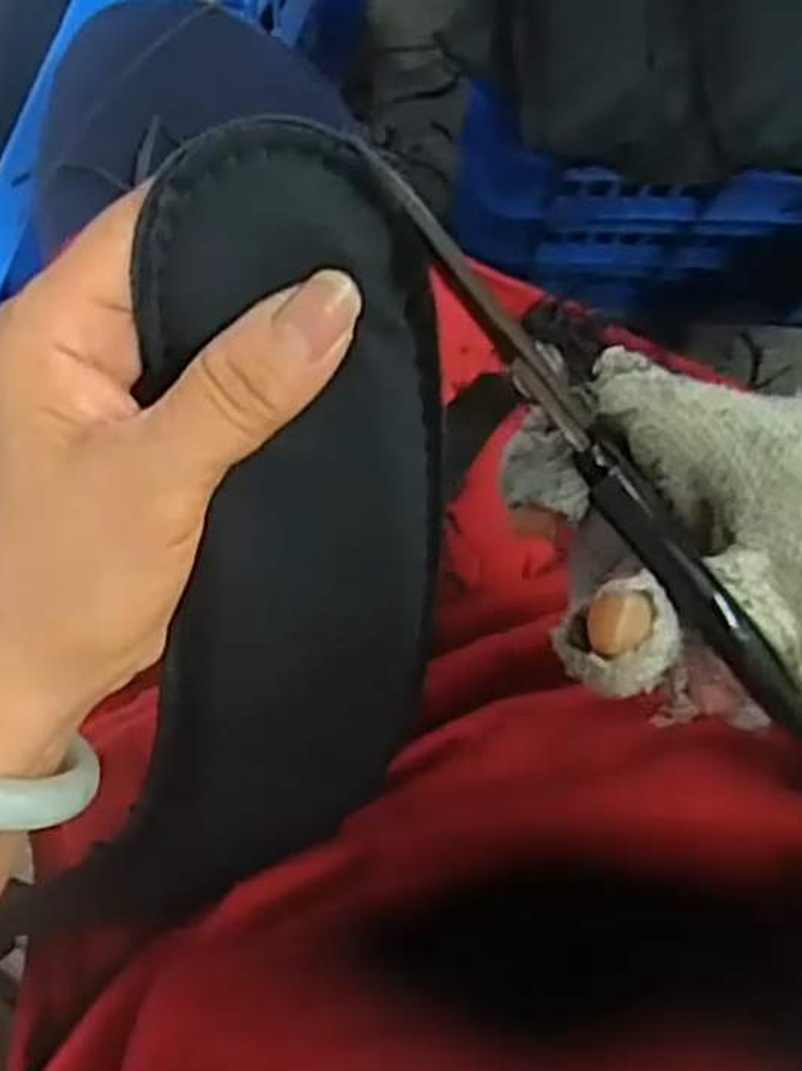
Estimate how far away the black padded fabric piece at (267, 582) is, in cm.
26.4
